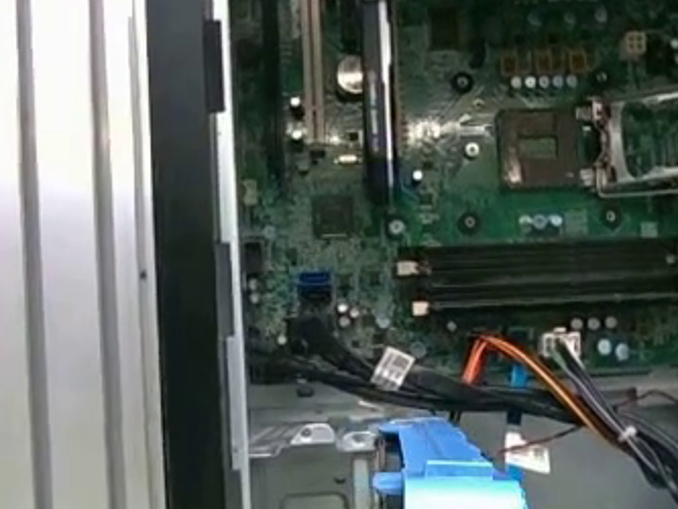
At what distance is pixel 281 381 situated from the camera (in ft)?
1.38

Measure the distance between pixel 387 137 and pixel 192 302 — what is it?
0.14m

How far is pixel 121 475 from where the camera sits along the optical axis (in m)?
0.44

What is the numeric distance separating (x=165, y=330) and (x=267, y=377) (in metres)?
0.16

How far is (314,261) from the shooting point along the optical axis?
16.79 inches

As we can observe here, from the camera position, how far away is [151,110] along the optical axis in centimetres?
27.6

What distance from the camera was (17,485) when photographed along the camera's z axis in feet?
1.43

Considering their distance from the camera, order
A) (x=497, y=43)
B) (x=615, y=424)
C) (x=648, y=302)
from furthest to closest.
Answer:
(x=497, y=43) > (x=648, y=302) > (x=615, y=424)

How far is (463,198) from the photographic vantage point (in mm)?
429

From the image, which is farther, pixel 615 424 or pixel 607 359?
pixel 607 359

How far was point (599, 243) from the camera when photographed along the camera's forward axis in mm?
415

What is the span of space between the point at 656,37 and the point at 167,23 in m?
0.28

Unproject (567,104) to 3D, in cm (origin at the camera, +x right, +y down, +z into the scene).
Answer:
(12.2, -7.9, 43.2)

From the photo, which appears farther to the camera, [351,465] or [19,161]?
[19,161]

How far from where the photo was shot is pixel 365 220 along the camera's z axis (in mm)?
429

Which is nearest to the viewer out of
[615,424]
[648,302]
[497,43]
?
[615,424]

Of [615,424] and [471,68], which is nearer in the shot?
[615,424]

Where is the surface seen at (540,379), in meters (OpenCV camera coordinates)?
(0.093, 0.058, 0.366)

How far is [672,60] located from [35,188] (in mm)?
351

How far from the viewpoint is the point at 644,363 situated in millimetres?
415

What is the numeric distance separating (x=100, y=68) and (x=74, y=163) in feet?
0.18

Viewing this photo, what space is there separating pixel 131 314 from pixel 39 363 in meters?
0.06

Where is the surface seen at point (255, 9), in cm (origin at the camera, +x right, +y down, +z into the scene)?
(-4.3, -12.8, 44.4)
